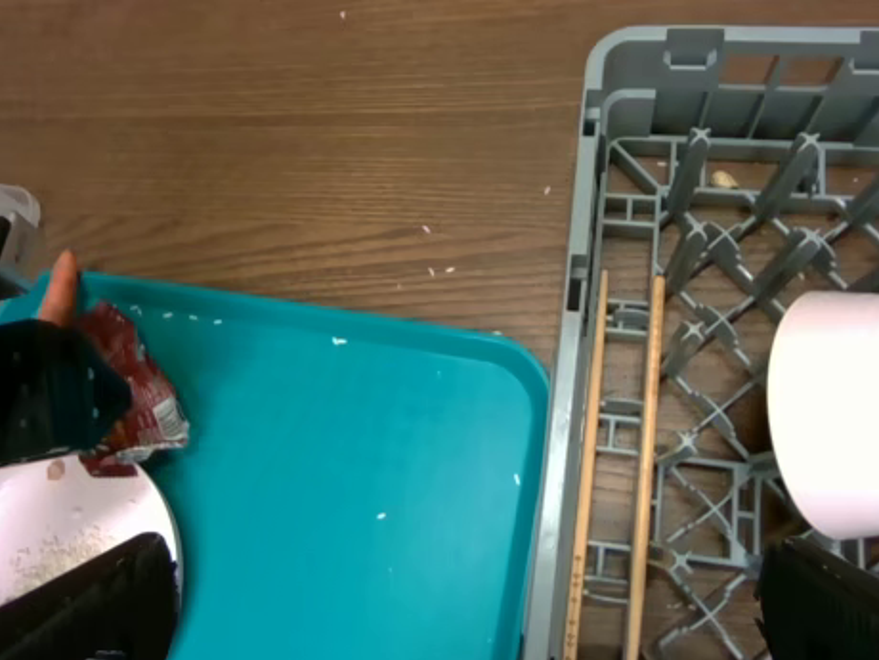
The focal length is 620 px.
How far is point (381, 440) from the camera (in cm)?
39.4
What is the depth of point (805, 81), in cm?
35.6
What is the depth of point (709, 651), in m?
0.33
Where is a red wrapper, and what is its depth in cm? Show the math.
Position in the image: (153, 427)
Edges: (129, 321), (135, 462)
Span in the image = sqrt((135 - 129)^2 + (462 - 321)^2) = 141 px
True span: about 9.0 cm
Distance from the camera = focal length * true span / span in the image = 620 * 9.0 / 141 = 39.6 cm
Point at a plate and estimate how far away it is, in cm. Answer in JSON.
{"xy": [35, 517], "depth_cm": 41.3}
